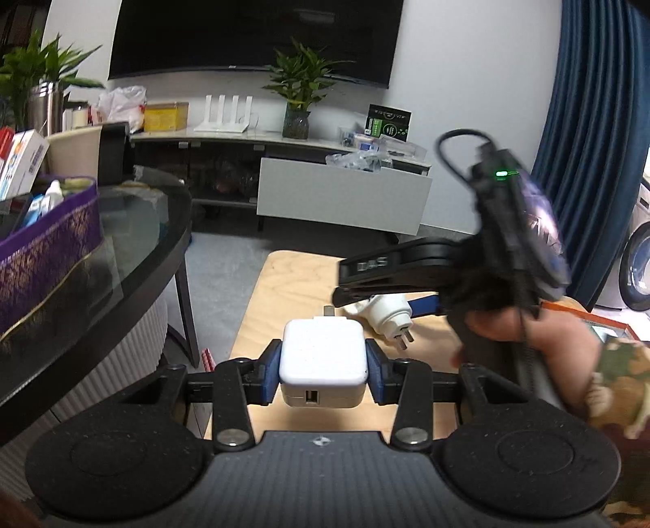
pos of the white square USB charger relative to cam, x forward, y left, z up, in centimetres [12.4, -0.1, -3.3]
